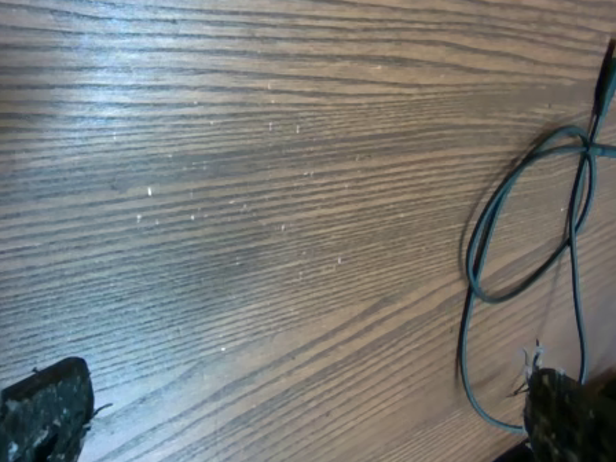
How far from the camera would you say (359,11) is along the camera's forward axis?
185 millimetres

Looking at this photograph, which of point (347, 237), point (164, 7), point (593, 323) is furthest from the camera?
point (593, 323)

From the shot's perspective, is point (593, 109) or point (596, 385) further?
point (596, 385)

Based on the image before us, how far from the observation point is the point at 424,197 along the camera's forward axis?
0.785 feet

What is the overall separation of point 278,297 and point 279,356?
3.3cm

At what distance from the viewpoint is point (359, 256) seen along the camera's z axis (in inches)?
8.97

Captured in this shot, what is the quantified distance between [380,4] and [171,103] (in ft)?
0.33

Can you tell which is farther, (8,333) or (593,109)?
(593,109)

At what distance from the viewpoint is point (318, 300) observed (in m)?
0.22

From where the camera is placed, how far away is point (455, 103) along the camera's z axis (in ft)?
0.75

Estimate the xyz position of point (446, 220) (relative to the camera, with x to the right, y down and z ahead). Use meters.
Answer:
(0.079, -0.006, 0.254)

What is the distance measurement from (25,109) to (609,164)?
0.37 meters

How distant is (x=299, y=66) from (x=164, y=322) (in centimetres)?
11.7

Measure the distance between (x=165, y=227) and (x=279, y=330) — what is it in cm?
7.8

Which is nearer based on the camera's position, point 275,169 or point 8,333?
point 8,333

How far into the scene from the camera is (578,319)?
0.38 m

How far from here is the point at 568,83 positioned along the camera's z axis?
274 millimetres

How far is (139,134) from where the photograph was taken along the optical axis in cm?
15.6

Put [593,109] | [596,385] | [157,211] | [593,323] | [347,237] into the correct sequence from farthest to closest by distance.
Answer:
[596,385], [593,323], [593,109], [347,237], [157,211]

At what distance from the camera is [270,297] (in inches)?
8.14

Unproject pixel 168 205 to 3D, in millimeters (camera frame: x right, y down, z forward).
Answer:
(-53, -10, 170)

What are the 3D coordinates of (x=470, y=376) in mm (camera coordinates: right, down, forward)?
(118, 105, 322)

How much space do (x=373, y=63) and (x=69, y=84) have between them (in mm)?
121
